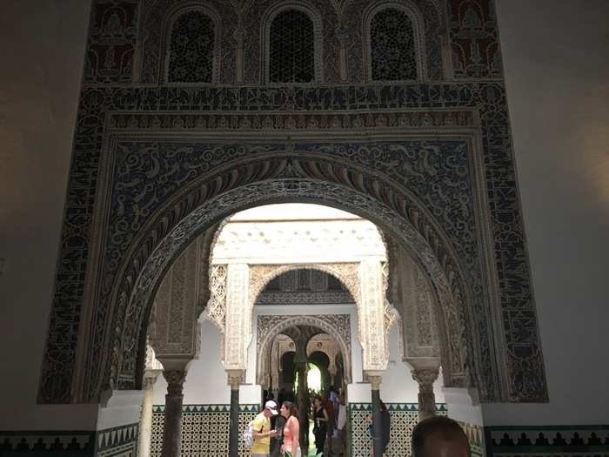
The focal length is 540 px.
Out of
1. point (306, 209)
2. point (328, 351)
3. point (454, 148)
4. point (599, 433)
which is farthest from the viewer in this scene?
point (328, 351)

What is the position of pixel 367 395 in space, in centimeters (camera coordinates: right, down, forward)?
(97, 257, 827)

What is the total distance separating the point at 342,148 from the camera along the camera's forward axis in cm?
296

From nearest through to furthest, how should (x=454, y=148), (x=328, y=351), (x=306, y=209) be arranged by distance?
(x=454, y=148)
(x=306, y=209)
(x=328, y=351)

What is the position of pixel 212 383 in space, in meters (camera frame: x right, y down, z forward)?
(-1.44, 2.44, 8.45)

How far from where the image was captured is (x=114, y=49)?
3102 millimetres

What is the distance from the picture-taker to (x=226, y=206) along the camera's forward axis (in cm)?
318

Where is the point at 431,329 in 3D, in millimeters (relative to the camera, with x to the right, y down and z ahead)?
(1119, 886, 4719)

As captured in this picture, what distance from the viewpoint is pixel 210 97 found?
3035mm

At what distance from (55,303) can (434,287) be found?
204 cm

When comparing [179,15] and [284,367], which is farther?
[284,367]

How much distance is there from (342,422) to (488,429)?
564 centimetres

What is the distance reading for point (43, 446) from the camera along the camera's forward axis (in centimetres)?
245

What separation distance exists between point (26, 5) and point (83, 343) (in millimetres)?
1942

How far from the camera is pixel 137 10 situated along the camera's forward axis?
3.18m

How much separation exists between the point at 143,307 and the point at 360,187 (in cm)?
139

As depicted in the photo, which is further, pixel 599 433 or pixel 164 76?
pixel 164 76

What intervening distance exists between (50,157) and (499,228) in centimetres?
239

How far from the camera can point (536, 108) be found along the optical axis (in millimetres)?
2910

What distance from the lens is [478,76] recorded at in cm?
303

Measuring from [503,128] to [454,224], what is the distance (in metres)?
0.61

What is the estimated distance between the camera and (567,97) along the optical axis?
289 centimetres
